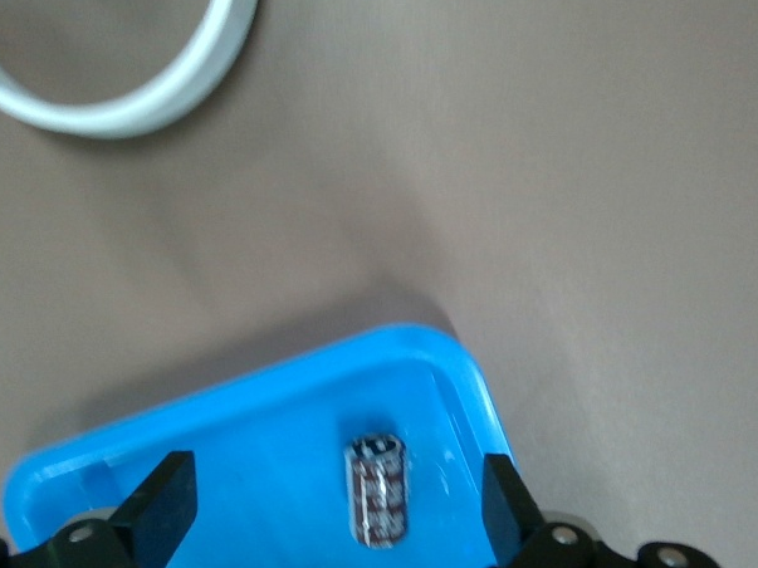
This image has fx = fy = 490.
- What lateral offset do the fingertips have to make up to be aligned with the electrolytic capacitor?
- Right 0.013 m
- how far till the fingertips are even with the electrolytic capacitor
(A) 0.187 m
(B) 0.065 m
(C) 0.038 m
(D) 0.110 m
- B
